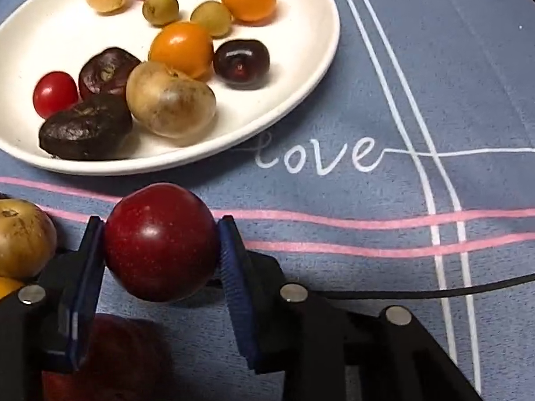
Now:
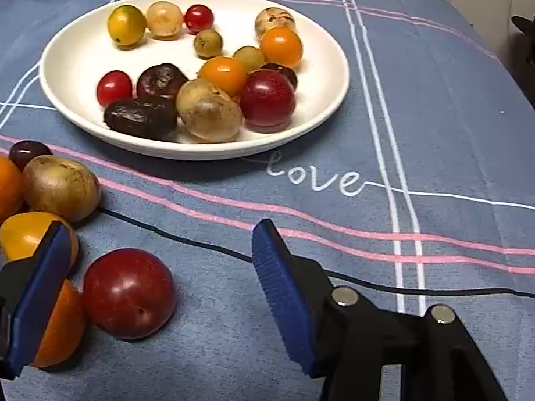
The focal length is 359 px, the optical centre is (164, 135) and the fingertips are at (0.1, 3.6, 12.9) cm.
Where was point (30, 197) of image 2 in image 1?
out of view
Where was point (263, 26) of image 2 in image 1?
out of view
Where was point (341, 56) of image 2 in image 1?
out of view
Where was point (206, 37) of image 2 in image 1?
[155, 1]
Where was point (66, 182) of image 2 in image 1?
[6, 238]
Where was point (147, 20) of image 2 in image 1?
out of view
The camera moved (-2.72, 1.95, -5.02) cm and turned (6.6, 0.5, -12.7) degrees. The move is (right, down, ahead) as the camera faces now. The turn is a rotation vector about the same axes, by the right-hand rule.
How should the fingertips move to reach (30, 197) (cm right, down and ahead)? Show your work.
Match in image 1: out of view, so can't triangulate
Estimated depth ≈ 18.5 cm
Right of the camera ≈ -7.3 cm
Down from the camera ≈ 3.4 cm
From the fingertips = (right, down, depth) - fingertips = (-7.3, 3.4, 18.5) - (0.1, 3.6, 12.9) = (-7.4, -0.2, 5.6) cm
Is that point where the fingertips would close? no
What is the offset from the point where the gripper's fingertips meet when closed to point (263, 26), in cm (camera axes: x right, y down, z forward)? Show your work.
Match in image 1: out of view, so can't triangulate
Estimated depth ≈ 32.3 cm
Right of the camera ≈ 9.5 cm
Down from the camera ≈ -10.5 cm
From the fingertips = (right, down, depth) - fingertips = (9.5, -10.5, 32.3) - (0.1, 3.6, 12.9) = (9.4, -14.1, 19.4) cm
Is that point where the fingertips would close? no
